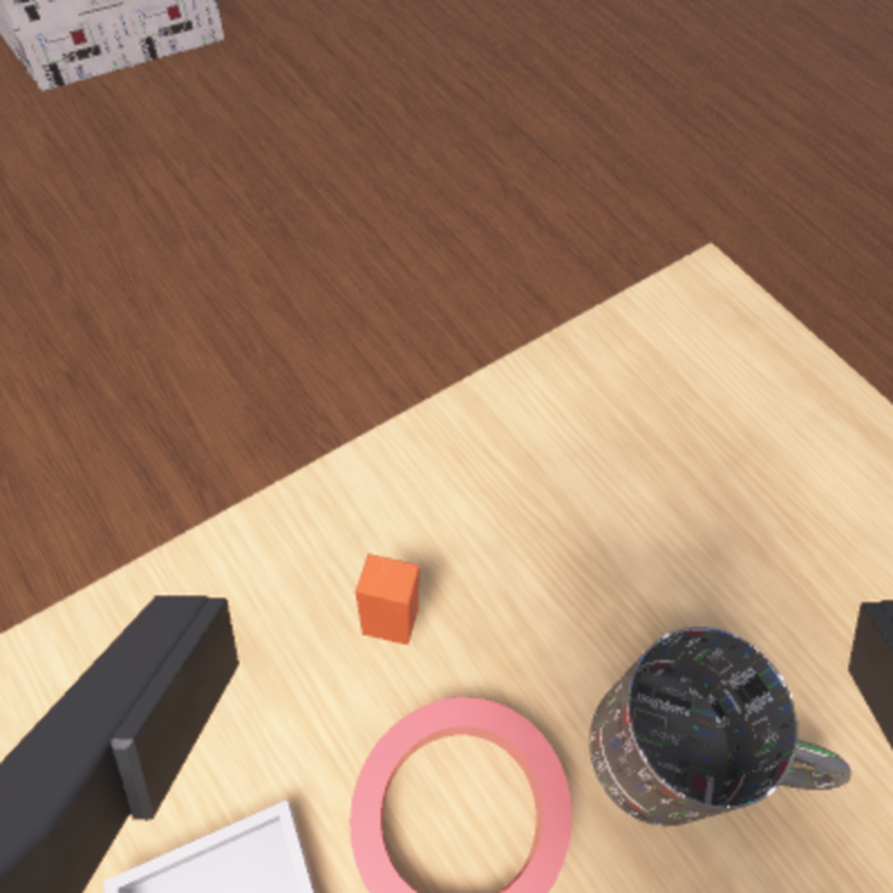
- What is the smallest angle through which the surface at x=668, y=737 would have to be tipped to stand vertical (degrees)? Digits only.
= 90
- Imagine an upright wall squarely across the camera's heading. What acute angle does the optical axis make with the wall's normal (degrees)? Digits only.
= 59
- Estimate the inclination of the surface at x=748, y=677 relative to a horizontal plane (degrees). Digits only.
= 90
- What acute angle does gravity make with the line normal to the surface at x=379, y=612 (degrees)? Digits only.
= 90
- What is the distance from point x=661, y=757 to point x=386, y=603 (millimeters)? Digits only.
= 169
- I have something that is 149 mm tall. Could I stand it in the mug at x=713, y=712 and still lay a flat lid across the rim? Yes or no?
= No.
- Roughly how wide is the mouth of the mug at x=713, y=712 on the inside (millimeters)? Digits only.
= 75
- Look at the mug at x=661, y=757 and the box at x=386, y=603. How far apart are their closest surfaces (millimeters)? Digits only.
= 106
